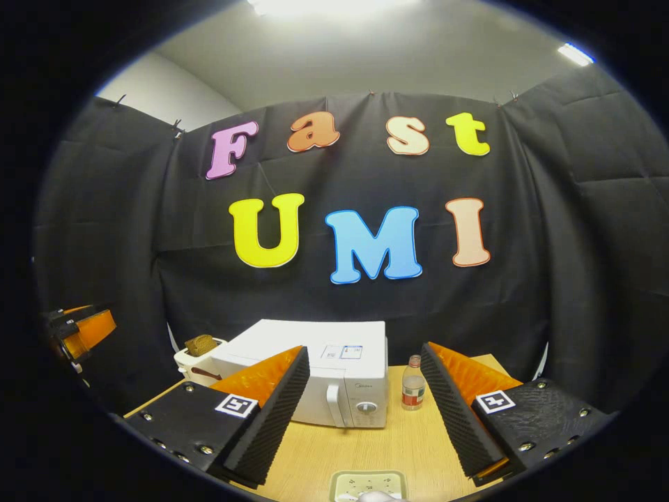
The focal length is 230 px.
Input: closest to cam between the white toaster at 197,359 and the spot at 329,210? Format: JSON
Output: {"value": "white toaster at 197,359"}
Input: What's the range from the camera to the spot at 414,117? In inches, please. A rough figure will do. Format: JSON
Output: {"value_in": 31}
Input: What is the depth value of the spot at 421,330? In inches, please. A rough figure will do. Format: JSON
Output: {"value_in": 30}
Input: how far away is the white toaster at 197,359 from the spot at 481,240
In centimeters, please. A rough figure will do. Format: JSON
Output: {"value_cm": 112}
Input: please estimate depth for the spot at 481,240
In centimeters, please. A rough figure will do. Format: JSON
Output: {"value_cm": 74}
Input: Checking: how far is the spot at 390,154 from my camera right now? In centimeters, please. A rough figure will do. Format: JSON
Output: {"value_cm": 80}
